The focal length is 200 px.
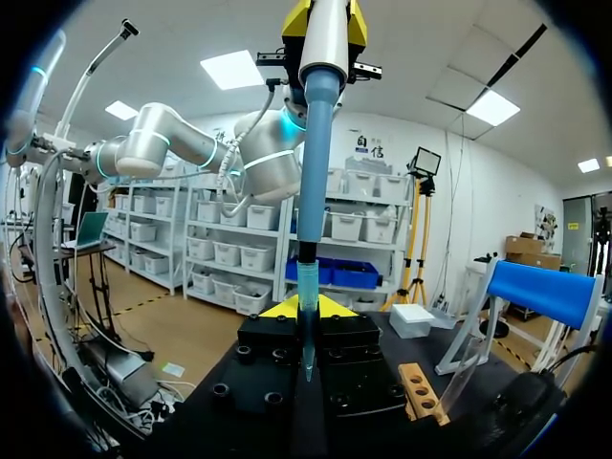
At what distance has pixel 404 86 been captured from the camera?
164.6cm

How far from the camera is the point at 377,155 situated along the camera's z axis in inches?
91.63

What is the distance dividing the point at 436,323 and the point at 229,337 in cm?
162.7

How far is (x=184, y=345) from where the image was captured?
1.149m

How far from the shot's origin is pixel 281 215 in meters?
1.882

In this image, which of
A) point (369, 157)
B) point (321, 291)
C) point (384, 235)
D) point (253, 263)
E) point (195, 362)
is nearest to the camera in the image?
point (195, 362)

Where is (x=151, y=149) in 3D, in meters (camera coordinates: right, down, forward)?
(-0.356, -0.165, 0.327)

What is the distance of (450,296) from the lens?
7.010ft

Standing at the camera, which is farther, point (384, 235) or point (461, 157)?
point (461, 157)

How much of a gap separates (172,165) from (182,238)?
1.057 meters

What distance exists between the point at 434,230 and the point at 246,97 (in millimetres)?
3014

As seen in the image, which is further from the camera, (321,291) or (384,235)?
(321,291)

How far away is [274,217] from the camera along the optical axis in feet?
6.635

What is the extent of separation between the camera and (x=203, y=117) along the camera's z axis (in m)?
2.647

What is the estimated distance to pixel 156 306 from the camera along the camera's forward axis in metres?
1.572

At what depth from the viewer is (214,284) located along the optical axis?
6.344ft

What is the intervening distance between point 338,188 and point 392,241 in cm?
87.7

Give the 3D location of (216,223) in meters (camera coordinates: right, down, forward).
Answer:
(-1.002, 0.003, 2.005)

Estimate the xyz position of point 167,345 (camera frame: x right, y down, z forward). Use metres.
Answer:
(-1.118, 0.965, 1.066)

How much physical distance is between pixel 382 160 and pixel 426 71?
1260 mm

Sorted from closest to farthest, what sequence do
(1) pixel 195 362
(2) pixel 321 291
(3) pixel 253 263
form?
(1) pixel 195 362
(3) pixel 253 263
(2) pixel 321 291

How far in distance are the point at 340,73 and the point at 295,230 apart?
1867 mm

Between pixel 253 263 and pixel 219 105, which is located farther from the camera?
pixel 219 105
